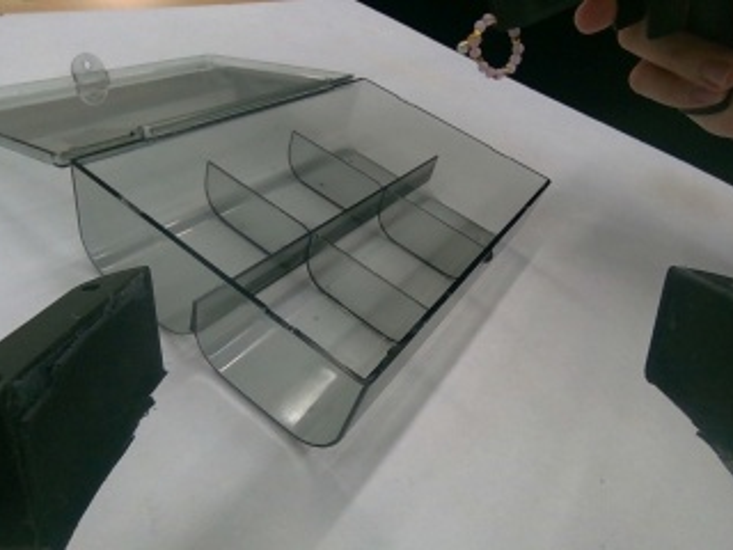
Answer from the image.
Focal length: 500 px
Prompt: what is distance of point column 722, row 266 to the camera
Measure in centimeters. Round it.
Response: I'd say 35 cm.

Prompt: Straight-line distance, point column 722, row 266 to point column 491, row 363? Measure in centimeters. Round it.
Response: 24 cm or so.

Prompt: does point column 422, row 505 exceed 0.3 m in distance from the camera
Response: no

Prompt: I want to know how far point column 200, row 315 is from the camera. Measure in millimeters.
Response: About 156 mm.

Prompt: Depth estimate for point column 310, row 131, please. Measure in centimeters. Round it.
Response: It's 27 cm away.

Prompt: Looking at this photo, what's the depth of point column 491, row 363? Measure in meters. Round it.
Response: 0.21 m, roughly.

